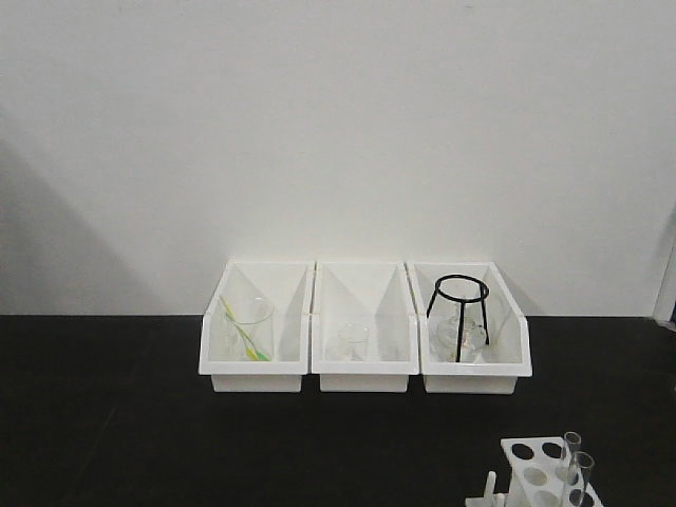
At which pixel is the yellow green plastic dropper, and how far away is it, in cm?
(252, 350), 84.0 cm
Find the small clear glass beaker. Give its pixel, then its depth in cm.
(352, 337), 88.5 cm
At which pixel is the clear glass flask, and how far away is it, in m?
(446, 319), 0.947 m
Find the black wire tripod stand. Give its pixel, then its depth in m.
(461, 288), 0.920 m
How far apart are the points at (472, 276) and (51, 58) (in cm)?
75.9
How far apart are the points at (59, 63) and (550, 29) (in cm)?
73.8
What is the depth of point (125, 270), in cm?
93.7
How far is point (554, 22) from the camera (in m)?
0.765
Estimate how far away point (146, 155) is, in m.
0.849
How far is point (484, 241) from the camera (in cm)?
90.1
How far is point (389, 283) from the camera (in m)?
0.924
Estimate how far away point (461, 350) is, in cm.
84.1
